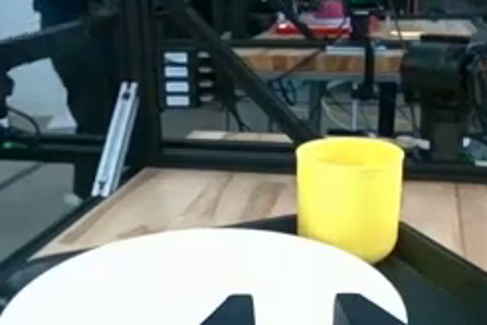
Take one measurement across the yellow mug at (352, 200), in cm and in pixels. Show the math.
True size ≈ 8.3 cm
Edge pixels: (297, 200), (400, 200)
Size in pixels = 400 - 297 = 103 px
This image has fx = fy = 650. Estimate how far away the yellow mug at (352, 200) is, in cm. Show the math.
Distance from the camera = focal length * true size / size in pixels = 650 * 8.3 / 103 = 52.4 cm
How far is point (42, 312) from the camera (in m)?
0.43
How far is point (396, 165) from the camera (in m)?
0.51
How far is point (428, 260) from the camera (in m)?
0.51
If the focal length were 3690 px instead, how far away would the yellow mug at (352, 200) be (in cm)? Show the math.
Distance from the camera = focal length * true size / size in pixels = 3690 * 8.3 / 103 = 297.3 cm
